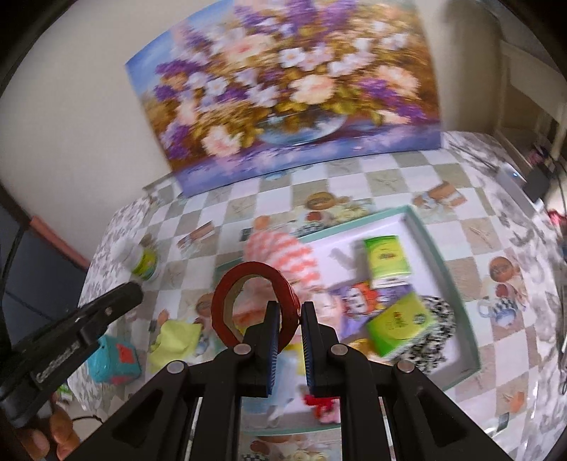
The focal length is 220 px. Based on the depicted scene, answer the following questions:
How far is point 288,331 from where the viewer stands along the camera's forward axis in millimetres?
114

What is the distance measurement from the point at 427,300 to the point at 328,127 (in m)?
0.325

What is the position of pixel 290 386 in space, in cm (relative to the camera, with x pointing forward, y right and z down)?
(22.1, 0.4, 16.0)

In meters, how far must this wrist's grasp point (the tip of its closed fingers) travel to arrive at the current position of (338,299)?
0.112

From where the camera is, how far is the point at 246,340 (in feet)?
0.290

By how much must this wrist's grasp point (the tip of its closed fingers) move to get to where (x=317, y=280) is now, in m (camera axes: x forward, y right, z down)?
(0.119, 0.034, -0.001)

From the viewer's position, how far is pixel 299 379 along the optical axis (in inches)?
8.73

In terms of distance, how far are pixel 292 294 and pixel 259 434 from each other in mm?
191

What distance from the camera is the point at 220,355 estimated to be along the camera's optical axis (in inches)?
2.91

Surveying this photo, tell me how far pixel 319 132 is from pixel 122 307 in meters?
0.392

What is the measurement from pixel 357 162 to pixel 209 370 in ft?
1.313

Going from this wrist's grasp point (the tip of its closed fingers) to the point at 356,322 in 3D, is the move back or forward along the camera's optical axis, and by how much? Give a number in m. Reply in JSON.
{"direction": "forward", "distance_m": 0.089}

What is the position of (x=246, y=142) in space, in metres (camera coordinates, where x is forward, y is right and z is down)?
(0.384, -0.080, -0.211)

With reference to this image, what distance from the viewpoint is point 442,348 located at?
0.162 metres

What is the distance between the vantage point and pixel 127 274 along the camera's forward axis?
0.432 metres

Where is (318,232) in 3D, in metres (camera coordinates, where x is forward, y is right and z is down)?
(0.283, 0.041, -0.022)

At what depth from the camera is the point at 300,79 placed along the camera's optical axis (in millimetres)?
290

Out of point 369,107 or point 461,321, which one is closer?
point 461,321

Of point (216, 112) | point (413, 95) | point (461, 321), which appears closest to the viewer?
point (461, 321)

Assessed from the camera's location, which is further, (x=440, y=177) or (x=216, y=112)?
(x=216, y=112)

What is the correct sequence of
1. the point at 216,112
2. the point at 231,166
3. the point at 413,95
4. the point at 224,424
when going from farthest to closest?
the point at 231,166 → the point at 216,112 → the point at 413,95 → the point at 224,424

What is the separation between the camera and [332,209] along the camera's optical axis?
33.2cm

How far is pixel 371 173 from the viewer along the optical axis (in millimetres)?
345

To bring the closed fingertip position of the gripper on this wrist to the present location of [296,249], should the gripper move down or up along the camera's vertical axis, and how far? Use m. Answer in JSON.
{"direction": "up", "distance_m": 0.037}

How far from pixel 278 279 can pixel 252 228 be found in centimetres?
25.4

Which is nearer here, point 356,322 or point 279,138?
point 356,322

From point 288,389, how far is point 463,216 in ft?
1.141
